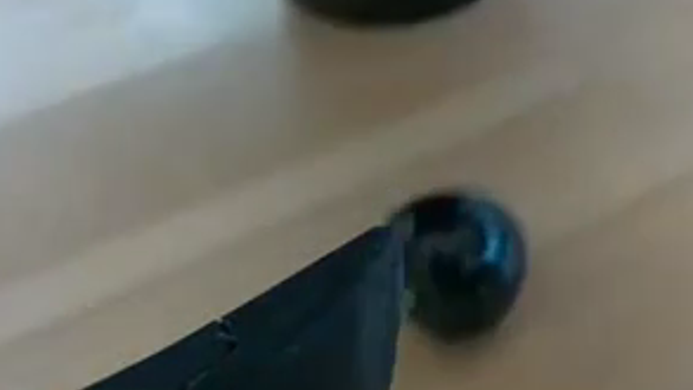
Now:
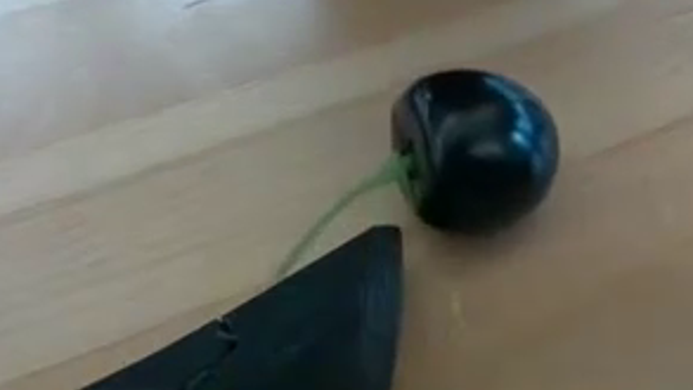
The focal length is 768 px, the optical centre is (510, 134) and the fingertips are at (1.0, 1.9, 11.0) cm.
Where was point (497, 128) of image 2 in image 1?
[471, 249]
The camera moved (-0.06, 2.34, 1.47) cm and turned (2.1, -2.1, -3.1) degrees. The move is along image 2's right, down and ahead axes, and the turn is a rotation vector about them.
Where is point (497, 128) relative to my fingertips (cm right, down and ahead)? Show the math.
Same point in image 1: (471, 249)
Lens distortion: small
Without the rotation = (471, 249) rotated by (-2.1, 2.1, 3.1) degrees = (492, 276)
Disparity in y = 276 - 128 = 148 px
Pixels from centre = 276 - 134 = 142 px
Depth = (focal length * move down - pixels from centre * move ahead) / disparity = (768 * 2.34 - 142 * 1.47) / 148 = (1797.12 - 208.74) / 148 = 1588.38 / 148 = 10.7 cm
Right of the camera = (x - centre x) * depth / focal length = (497 - 510) * 10.7 / 768 = -0.2 cm
Down from the camera = (y - centre y) * depth / focal length = (128 - 134) * 10.7 / 768 = -0.1 cm
Offset = (right, down, depth) - fingertips = (-0.2, -0.1, 10.7) - (1.0, 1.9, 11.0) = (-1.2, -2.0, -0.3) cm
Between the fingers? no
